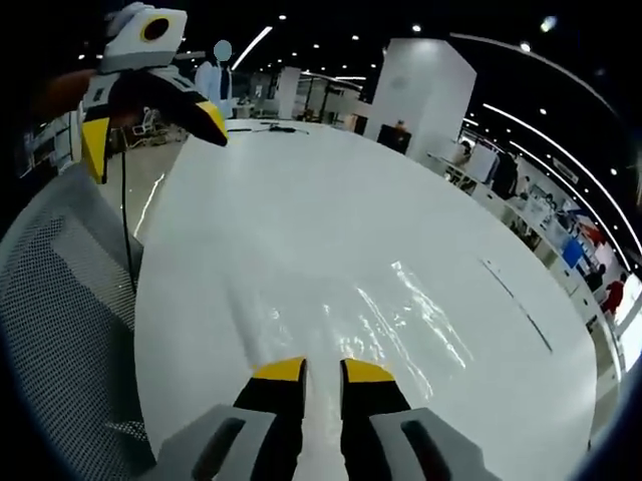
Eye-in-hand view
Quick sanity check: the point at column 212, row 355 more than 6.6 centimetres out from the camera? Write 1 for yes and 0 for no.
1
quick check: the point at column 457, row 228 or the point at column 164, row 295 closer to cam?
The point at column 164, row 295 is closest.
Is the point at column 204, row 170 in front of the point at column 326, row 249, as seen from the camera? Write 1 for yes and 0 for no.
0
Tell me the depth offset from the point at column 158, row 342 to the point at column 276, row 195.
That's about 24.1 centimetres.
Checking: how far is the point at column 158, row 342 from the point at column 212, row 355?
roughly 5.7 centimetres
